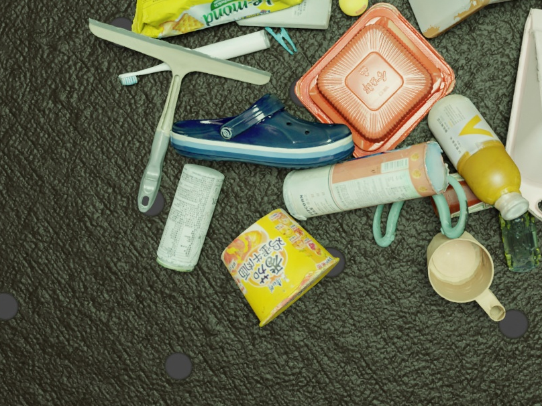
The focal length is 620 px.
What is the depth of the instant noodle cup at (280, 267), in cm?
84.0
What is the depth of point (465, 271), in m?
0.79
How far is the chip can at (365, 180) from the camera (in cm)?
80.9
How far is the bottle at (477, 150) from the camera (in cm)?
79.9
